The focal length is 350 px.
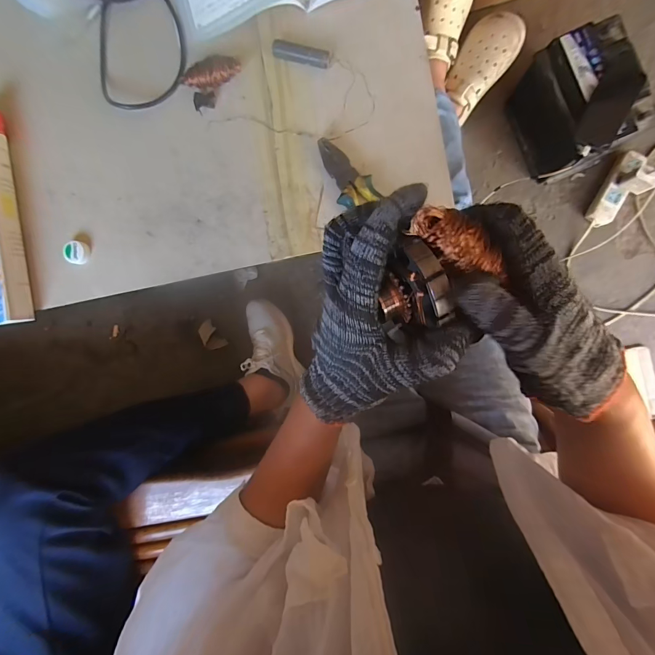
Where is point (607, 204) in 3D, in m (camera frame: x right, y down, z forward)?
(0.643, -0.282, 0.794)

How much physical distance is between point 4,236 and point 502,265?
605mm

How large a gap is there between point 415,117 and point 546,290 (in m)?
0.358

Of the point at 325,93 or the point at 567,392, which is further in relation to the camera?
the point at 325,93

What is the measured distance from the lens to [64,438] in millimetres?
519

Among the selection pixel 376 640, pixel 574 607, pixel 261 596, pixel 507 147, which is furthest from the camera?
pixel 507 147

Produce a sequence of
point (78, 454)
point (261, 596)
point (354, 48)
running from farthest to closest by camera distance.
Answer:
point (78, 454), point (354, 48), point (261, 596)

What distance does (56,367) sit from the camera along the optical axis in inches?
37.13

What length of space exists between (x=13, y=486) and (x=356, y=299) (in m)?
0.581

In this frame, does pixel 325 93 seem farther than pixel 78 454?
No

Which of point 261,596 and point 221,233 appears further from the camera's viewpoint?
point 221,233

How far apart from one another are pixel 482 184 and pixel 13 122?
2.975 feet

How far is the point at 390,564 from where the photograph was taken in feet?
1.087

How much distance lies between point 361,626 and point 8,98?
740 millimetres

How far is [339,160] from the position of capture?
442 millimetres

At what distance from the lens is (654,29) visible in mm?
819

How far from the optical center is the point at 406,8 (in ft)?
1.451

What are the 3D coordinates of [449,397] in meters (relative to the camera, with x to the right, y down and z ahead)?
(0.171, 0.099, 0.487)

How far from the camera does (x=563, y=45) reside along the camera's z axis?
0.670 m

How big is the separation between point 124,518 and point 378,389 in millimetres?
624

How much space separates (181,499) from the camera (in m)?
0.630

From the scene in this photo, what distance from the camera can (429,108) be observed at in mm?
443

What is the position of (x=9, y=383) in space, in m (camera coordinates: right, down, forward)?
(-0.884, 0.157, 0.960)
